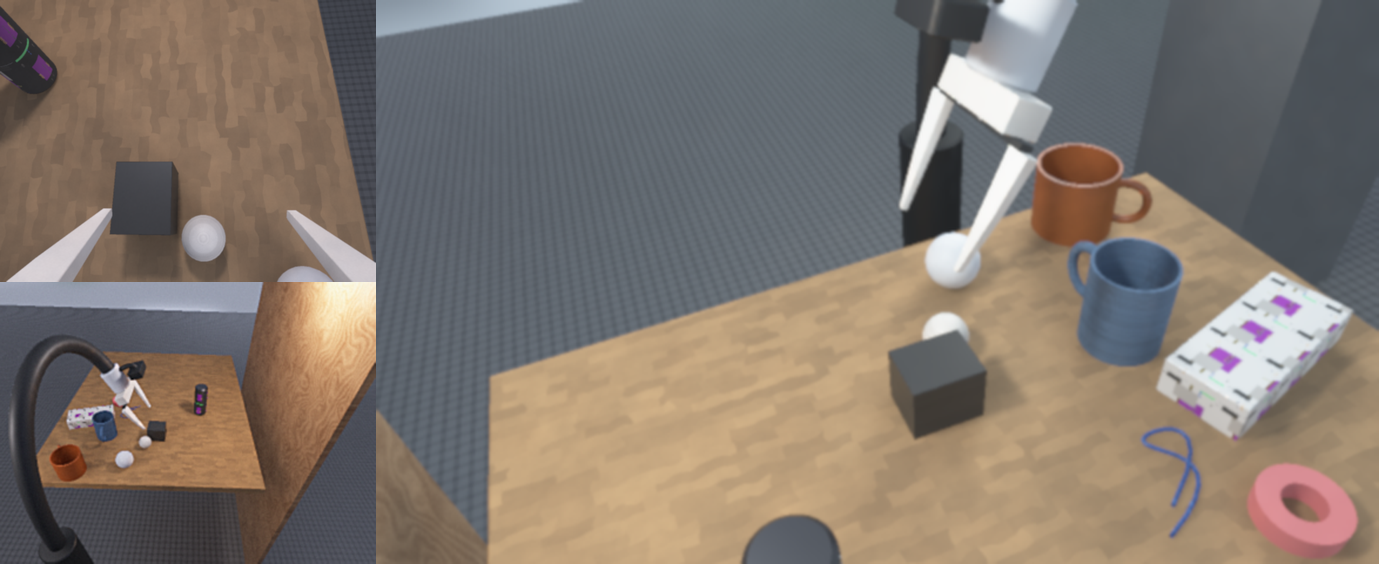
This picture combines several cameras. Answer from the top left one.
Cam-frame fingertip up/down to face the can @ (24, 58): up
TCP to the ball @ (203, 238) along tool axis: 79 millimeters
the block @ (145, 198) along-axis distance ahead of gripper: 85 millimeters
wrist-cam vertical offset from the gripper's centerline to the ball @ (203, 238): 60 millimeters down
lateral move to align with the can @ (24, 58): 186 millimeters to the left
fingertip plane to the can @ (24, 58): 157 millimeters
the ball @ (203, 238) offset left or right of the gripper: 7 millimeters to the right
